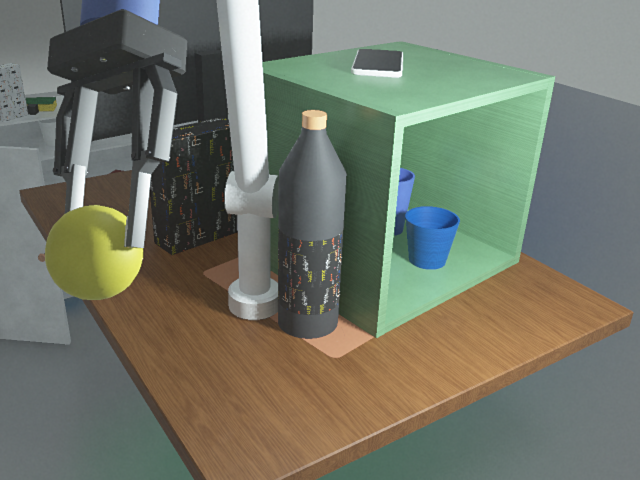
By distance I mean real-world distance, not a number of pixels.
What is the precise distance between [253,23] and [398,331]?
18.50 inches

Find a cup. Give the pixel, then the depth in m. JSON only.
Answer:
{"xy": [430, 241], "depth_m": 1.056}

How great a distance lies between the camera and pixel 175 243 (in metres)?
1.130

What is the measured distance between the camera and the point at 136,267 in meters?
0.461

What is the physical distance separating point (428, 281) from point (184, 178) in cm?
43.0

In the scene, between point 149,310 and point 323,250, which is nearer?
point 323,250

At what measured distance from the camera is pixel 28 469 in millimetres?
1792

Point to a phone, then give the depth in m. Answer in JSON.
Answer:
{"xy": [378, 63], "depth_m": 1.008}

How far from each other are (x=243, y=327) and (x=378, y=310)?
195 mm

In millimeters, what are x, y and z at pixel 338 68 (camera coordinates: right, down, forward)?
(28, -259, 1005)

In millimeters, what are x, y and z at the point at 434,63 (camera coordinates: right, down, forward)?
(182, -281, 1059)

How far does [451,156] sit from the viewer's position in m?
1.180

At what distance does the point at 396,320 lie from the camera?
961mm

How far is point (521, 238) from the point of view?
112.9 cm

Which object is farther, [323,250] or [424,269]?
[424,269]

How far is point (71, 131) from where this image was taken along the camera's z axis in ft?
1.632

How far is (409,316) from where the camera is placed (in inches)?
38.61

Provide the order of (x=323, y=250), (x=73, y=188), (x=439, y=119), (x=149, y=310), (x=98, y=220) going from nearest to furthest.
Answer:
(x=98, y=220), (x=73, y=188), (x=323, y=250), (x=149, y=310), (x=439, y=119)
